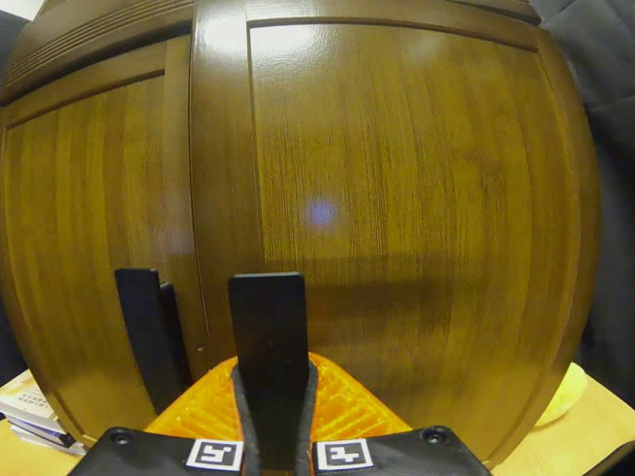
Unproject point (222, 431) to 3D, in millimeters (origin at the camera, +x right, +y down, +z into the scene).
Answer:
(-26, 66, 73)

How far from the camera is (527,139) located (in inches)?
6.04

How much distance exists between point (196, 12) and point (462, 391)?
34.4cm

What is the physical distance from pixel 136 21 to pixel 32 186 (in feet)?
0.61

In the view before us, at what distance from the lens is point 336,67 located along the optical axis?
0.485ft

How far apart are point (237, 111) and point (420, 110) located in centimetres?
10.1

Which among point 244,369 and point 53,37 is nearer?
point 244,369

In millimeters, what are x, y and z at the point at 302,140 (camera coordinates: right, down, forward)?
(-7, -57, 154)

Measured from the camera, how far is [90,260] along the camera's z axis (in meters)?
0.19

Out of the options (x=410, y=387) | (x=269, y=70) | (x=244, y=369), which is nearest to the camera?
(x=244, y=369)

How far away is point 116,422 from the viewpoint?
0.22m

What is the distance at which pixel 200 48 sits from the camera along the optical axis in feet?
0.48

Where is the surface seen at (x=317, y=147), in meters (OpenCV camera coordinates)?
(0.001, -0.053, 0.154)

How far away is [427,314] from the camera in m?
0.17

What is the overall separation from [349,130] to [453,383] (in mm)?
191

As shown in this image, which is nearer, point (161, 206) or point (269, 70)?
point (269, 70)

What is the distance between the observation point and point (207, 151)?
0.502 feet

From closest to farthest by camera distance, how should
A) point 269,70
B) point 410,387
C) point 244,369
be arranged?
point 244,369 < point 269,70 < point 410,387

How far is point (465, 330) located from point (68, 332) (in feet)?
1.05

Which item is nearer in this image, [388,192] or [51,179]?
[388,192]

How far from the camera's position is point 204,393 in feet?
0.31

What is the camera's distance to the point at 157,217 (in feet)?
0.61

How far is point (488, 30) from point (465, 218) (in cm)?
14.9
